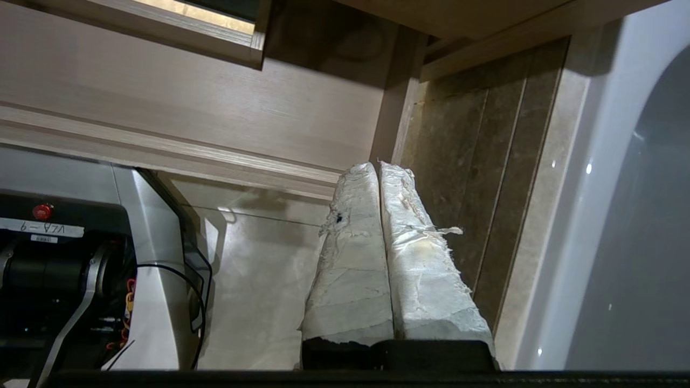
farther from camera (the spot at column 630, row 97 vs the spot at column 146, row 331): spot at column 146, row 331
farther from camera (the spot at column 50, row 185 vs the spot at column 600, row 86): spot at column 50, row 185
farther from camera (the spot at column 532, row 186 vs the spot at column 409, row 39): spot at column 409, row 39
